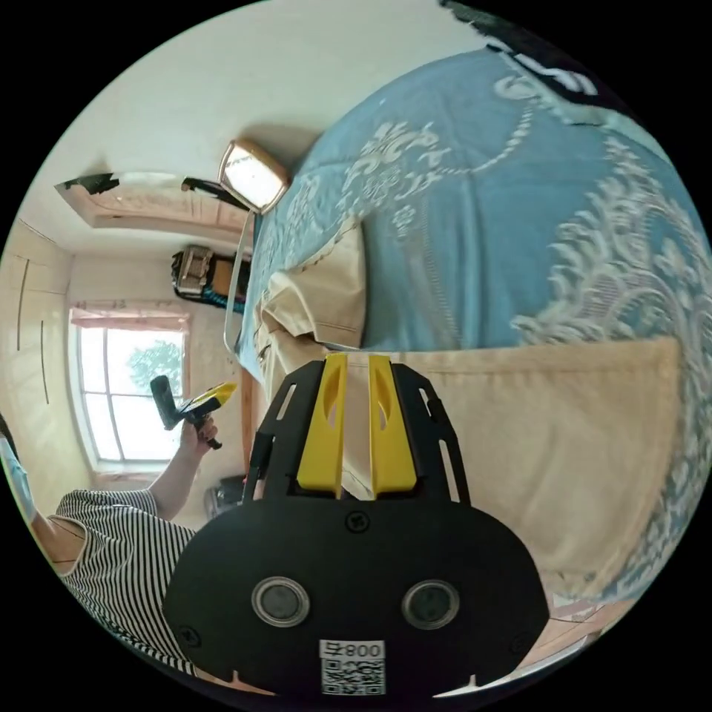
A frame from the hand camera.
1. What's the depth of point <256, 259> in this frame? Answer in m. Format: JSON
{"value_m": 1.170}
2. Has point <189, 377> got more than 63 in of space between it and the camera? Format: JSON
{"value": true}
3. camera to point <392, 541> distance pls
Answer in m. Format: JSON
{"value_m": 0.041}
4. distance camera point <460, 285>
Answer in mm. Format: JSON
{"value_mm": 241}
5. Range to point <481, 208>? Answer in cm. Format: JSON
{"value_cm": 20.8}
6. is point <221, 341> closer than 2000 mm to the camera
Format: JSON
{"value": false}
